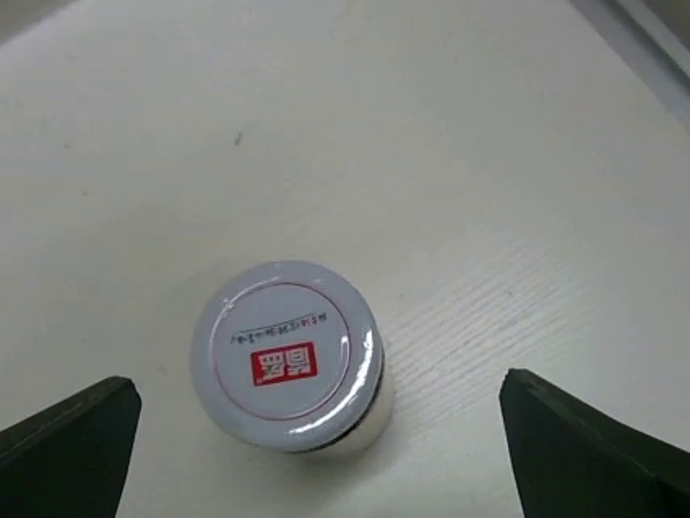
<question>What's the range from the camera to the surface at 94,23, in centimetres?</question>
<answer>around 37.9 centimetres</answer>
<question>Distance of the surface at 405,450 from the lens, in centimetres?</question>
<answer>around 27.7 centimetres</answer>
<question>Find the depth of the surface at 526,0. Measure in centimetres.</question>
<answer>around 35.3 centimetres</answer>
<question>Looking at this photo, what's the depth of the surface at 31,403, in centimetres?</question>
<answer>around 30.2 centimetres</answer>
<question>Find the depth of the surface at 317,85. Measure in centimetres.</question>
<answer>around 34.8 centimetres</answer>
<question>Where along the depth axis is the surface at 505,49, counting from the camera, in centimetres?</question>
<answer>around 34.3 centimetres</answer>
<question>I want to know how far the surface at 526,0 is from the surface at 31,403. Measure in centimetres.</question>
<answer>around 32.9 centimetres</answer>
